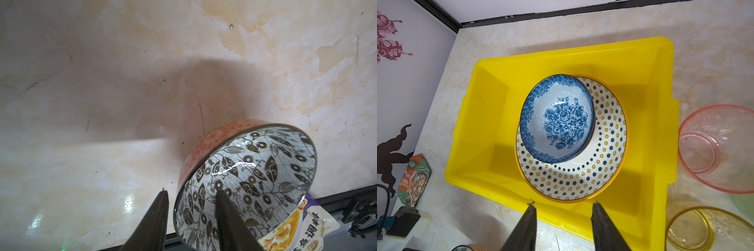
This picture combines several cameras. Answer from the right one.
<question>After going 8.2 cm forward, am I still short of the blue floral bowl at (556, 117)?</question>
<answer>yep</answer>
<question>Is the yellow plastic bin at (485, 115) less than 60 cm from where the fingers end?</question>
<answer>yep</answer>
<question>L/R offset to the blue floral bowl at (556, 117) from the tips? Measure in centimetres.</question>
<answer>0.8 cm to the left</answer>
